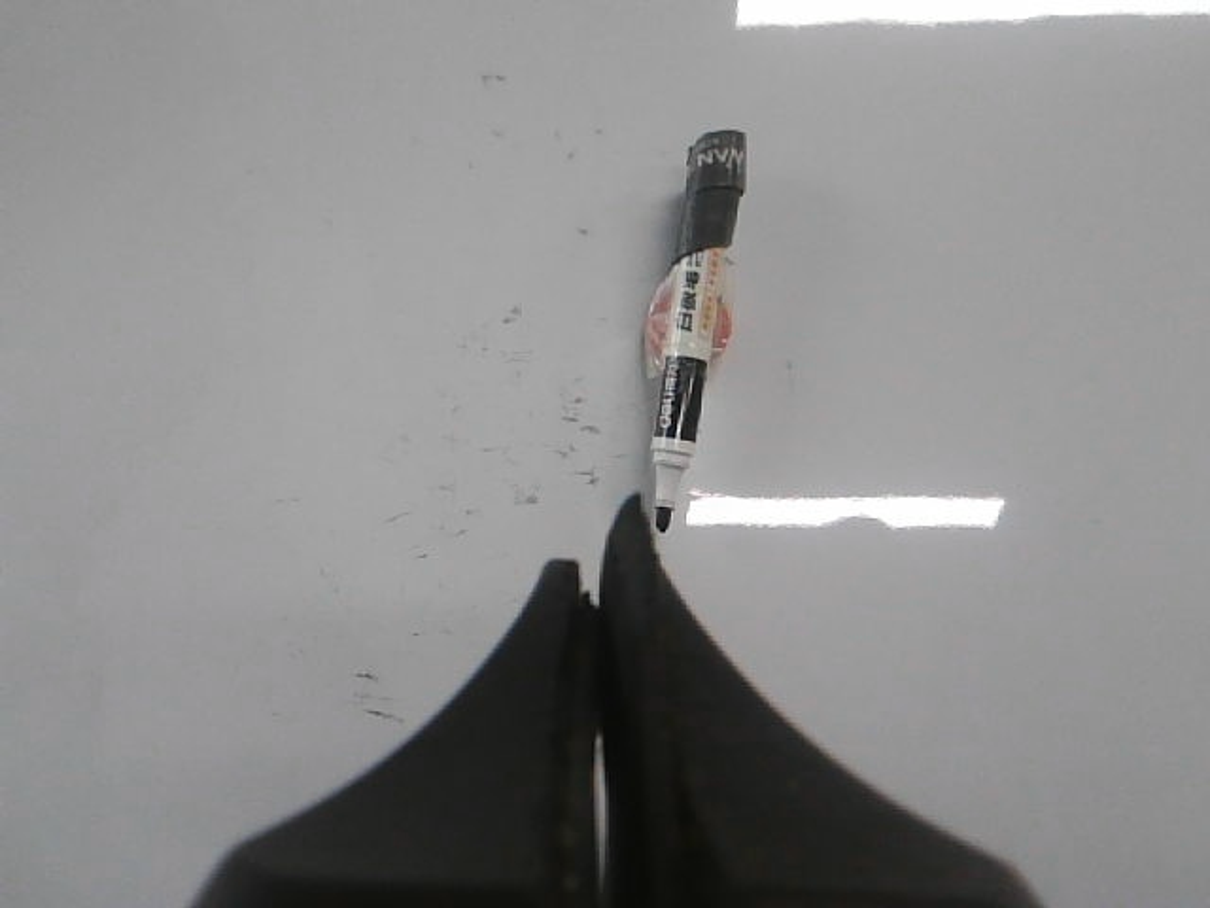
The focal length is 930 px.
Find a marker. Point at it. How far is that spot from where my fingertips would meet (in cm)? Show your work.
Where the fingertips would meet: at (602, 680), depth ≈ 11.6 cm
Marker: at (715, 161), depth ≈ 31.6 cm
Forward = object depth - fingertip depth = 31.6 - 11.6 = 20.0 cm
Right of the fingertips ≈ 3.7 cm
Down from the fingertips ≈ -11.9 cm
Straight-line distance = √(forward² + right² + down²) = √(20.0² + 3.7² + (-11.9)²) = 23.6 cm
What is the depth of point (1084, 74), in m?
0.346
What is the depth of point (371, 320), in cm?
34.0
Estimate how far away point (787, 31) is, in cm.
35.2
